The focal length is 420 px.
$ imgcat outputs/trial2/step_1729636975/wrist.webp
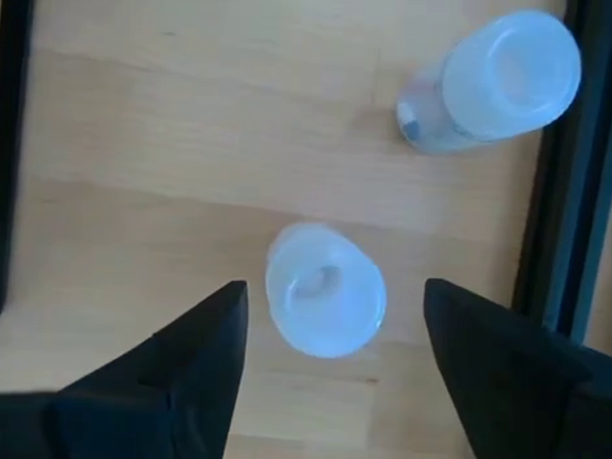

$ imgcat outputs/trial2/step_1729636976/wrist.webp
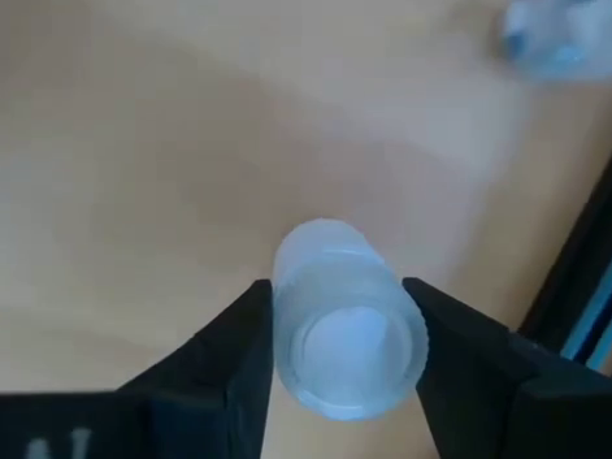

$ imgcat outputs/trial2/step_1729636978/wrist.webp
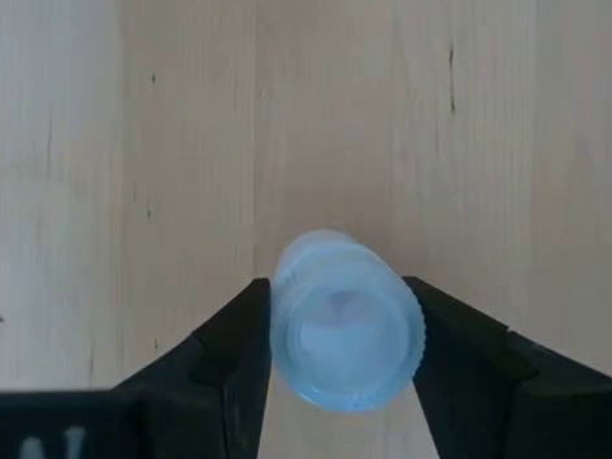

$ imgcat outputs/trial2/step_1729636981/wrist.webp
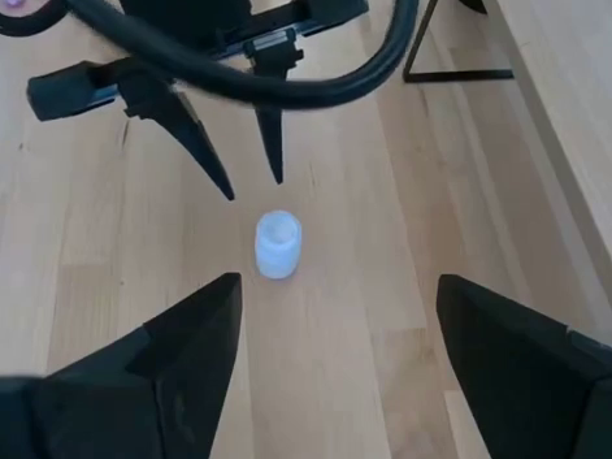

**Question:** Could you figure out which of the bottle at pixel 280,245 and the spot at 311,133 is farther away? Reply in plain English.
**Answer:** Measured from the camera, the farther of the bottle at pixel 280,245 and the spot at 311,133 is the spot at 311,133.

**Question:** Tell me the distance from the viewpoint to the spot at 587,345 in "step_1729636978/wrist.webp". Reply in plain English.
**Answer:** Measured from the camera, the spot at 587,345 in "step_1729636978/wrist.webp" is 135 millimetres away.

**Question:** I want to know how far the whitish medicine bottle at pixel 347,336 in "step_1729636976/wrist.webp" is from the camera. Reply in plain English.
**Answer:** Along the camera's viewing axis, the whitish medicine bottle at pixel 347,336 in "step_1729636976/wrist.webp" is 84 millimetres out.

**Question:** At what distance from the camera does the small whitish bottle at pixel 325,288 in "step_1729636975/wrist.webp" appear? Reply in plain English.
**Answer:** The estimated depth of the small whitish bottle at pixel 325,288 in "step_1729636975/wrist.webp" from the camera is 118 millimetres.

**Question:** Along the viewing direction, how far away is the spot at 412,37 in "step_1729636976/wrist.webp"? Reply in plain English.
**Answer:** The spot at 412,37 in "step_1729636976/wrist.webp" is at a depth of 133 millimetres.

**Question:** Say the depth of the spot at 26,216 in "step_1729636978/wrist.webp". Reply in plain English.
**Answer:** Seen from the camera, the spot at 26,216 in "step_1729636978/wrist.webp" lies at a depth of 145 millimetres.

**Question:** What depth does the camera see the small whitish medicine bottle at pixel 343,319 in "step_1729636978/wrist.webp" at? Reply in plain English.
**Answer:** The small whitish medicine bottle at pixel 343,319 in "step_1729636978/wrist.webp" appears at a camera distance of 89 millimetres.

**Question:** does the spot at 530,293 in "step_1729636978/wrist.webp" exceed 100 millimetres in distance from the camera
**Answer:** yes

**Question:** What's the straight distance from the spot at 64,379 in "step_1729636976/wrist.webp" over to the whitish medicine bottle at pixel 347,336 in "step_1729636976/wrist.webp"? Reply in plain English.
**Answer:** Measured point to point, the spot at 64,379 in "step_1729636976/wrist.webp" and the whitish medicine bottle at pixel 347,336 in "step_1729636976/wrist.webp" are 115 millimetres apart.

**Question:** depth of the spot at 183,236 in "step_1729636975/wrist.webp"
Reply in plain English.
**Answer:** From the lens, the spot at 183,236 in "step_1729636975/wrist.webp" is about 170 millimetres away.

